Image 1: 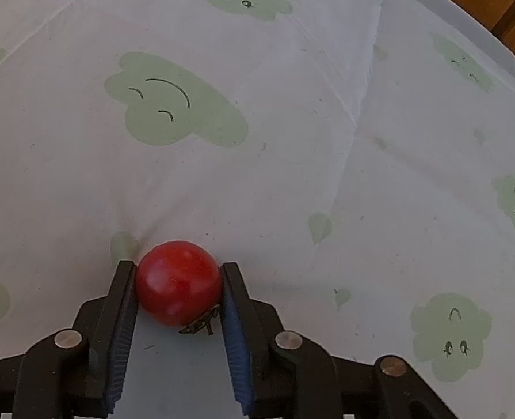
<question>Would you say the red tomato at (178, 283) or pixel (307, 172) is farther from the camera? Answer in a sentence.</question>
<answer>Pixel (307, 172) lies farther out.</answer>
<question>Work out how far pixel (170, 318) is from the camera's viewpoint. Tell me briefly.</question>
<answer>About 105 mm from the camera.</answer>
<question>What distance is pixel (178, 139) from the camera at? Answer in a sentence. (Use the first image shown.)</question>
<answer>Its depth is about 142 mm.</answer>
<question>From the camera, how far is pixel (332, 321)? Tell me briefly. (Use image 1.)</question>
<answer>Around 135 mm.</answer>
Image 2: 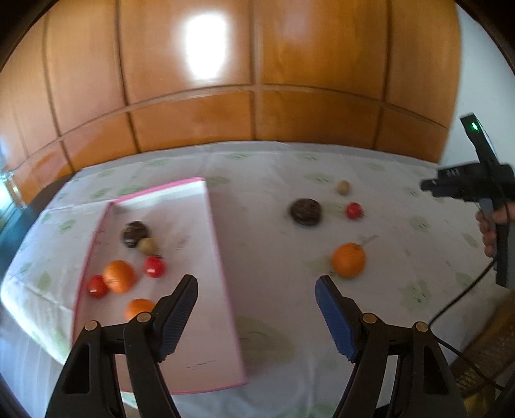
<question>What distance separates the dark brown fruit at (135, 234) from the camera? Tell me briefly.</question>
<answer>Around 233 mm.</answer>
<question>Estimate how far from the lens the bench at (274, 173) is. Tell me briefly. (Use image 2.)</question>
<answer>Maybe 380 mm.</answer>
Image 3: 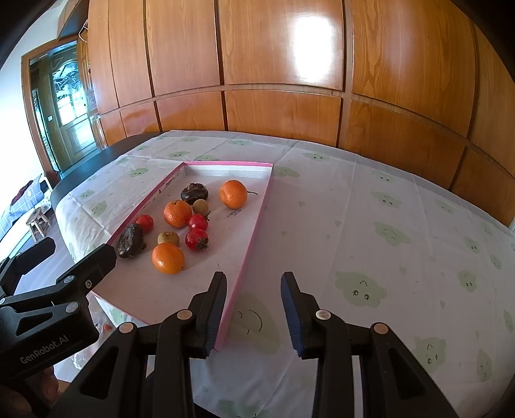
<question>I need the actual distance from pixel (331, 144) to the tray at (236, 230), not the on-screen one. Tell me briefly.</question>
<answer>Approximately 416 mm.</answer>
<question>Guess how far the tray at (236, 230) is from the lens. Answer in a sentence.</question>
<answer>The tray at (236, 230) sits about 262 mm away.</answer>
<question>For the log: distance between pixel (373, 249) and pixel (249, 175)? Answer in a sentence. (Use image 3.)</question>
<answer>The distance is about 244 mm.</answer>
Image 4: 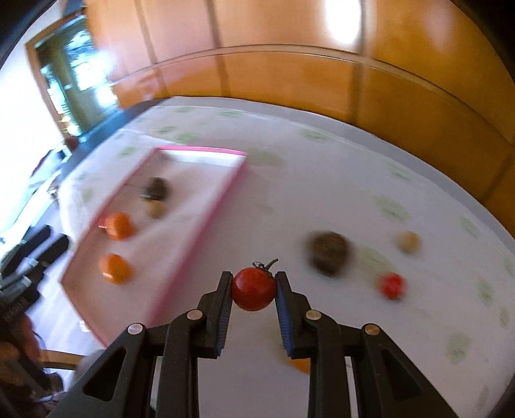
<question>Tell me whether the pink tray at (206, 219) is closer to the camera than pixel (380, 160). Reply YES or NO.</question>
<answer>YES</answer>
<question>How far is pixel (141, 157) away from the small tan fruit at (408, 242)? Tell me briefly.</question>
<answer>502 mm or so.</answer>
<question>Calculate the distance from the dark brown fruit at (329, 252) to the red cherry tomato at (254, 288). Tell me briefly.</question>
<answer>110 mm or so.</answer>
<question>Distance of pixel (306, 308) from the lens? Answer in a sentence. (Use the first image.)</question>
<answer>It's roughly 134 mm from the lens.</answer>
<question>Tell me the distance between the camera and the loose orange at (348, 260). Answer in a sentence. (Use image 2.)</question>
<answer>The depth is 200 mm.</answer>
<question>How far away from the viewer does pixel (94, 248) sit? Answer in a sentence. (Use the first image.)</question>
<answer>Pixel (94, 248) sits about 117 mm away.</answer>
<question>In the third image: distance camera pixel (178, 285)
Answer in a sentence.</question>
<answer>It's about 201 mm away.</answer>
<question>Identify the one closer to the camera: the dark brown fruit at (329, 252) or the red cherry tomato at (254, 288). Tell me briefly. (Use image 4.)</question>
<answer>The red cherry tomato, by the look of it.</answer>
